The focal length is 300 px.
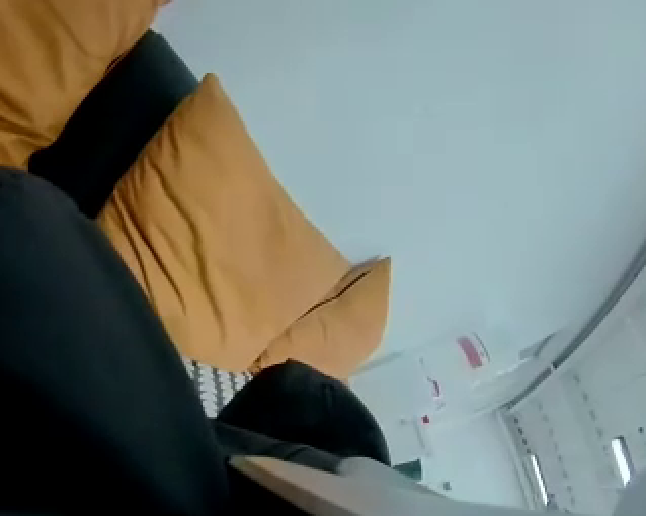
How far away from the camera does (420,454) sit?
208.9 cm

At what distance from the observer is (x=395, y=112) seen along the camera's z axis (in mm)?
655

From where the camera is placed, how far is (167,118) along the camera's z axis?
406mm

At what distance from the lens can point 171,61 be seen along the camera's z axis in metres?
0.394

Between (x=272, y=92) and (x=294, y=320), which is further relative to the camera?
(x=294, y=320)

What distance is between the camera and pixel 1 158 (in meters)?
0.208

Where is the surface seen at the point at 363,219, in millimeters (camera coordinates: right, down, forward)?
(106, -100, 839)

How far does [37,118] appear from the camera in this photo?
0.760 ft

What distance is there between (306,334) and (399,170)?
0.471 m

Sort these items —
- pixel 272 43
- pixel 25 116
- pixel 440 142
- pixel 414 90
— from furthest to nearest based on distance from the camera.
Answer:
pixel 440 142, pixel 414 90, pixel 272 43, pixel 25 116

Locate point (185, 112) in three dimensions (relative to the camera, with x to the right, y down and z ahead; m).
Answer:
(-0.165, -0.198, 0.362)

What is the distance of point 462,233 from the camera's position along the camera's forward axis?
1.029 m

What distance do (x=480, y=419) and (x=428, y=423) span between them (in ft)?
12.281

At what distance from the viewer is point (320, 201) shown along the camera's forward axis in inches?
29.55

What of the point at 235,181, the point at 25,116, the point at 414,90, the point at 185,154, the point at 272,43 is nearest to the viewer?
the point at 25,116

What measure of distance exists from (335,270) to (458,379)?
112.4 centimetres

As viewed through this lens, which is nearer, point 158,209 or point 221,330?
point 158,209

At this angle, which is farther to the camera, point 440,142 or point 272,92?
point 440,142

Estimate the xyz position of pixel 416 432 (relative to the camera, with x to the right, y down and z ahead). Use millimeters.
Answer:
(772, 1259, 2158)

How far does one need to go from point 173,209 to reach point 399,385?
4.670 ft

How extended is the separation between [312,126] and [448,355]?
1330mm

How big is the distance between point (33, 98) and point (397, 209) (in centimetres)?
80.2

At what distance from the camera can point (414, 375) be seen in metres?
1.492
